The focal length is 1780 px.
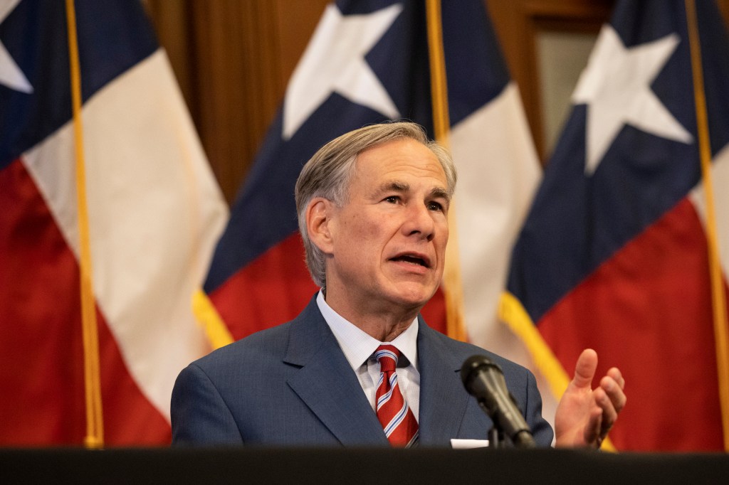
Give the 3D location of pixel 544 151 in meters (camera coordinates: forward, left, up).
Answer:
(7.79, -0.79, 0.40)

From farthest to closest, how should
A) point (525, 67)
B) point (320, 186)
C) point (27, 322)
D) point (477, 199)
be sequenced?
point (525, 67) → point (477, 199) → point (27, 322) → point (320, 186)

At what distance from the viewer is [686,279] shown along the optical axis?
677cm

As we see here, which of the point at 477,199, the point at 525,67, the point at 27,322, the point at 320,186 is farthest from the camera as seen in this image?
the point at 525,67

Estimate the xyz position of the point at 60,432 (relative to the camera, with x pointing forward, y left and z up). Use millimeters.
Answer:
(5492, 941, -586)

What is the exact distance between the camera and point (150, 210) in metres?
5.80

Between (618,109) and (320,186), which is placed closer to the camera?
(320,186)

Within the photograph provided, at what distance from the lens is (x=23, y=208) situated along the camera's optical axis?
5.57 m

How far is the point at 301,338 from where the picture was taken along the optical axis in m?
4.04

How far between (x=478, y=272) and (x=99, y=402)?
1.61 meters

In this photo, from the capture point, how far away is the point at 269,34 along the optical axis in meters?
6.80

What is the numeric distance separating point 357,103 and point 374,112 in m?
0.07

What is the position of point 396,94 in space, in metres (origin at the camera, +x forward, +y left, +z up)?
(6.36, -0.11, 0.53)

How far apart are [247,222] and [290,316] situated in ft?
1.17

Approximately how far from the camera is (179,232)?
584cm

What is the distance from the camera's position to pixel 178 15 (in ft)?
22.4

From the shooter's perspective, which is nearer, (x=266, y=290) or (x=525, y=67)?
(x=266, y=290)

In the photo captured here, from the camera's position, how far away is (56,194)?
223 inches

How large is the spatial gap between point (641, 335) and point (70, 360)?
2.22 m

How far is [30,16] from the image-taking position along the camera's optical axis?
5676mm

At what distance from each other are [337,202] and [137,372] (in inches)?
65.4

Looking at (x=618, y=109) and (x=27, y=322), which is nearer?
(x=27, y=322)

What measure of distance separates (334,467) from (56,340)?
3833mm
